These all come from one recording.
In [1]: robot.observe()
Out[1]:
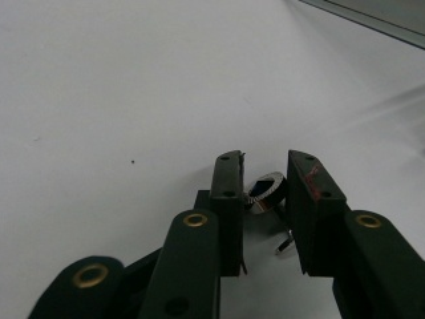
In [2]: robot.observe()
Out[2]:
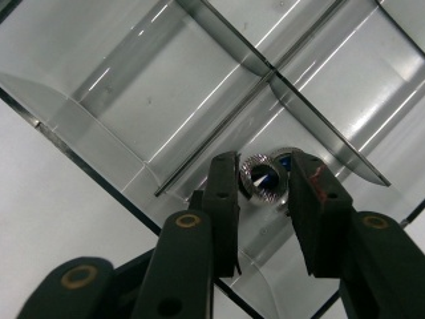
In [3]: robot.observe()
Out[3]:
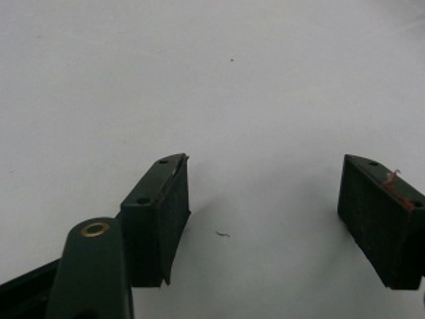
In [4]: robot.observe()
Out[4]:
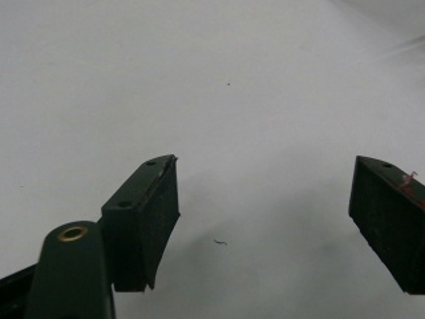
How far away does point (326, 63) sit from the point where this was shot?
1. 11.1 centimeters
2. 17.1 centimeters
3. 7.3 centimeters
2. 17.1 centimeters
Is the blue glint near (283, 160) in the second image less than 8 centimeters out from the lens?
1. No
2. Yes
1. No
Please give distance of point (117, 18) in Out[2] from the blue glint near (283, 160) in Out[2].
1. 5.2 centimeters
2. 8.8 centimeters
2. 8.8 centimeters
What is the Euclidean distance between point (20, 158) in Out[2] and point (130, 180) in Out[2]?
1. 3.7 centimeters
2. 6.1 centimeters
2. 6.1 centimeters
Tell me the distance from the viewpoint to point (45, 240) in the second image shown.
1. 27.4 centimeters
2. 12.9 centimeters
2. 12.9 centimeters
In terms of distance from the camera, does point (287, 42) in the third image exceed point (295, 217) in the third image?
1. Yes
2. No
1. Yes
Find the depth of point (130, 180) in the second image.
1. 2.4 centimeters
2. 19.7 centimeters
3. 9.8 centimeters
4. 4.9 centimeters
3. 9.8 centimeters
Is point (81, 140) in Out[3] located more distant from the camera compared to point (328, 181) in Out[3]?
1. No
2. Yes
2. Yes
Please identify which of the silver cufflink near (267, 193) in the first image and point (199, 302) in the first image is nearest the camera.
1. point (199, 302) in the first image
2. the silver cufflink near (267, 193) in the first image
1. point (199, 302) in the first image
